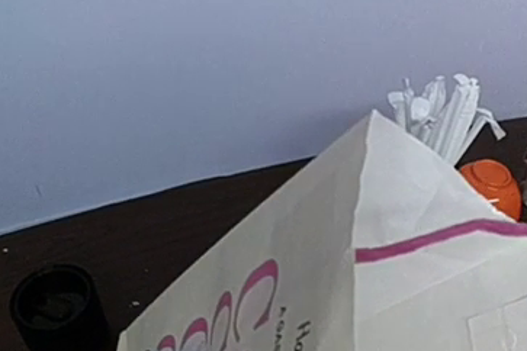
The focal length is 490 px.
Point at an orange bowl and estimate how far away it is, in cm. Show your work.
Pixel: (487, 176)
Opposite edges: (474, 161), (520, 208)
Span in pixels = √((520 − 474)² + (208 − 161)²) = 66 px
Real span ≈ 8.9 cm
Distance from the camera = focal length × real span ÷ span in pixels = 490 × 8.9 ÷ 66 = 66.1 cm
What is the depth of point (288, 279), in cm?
14.5
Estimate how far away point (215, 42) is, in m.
0.545
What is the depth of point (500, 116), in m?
0.832
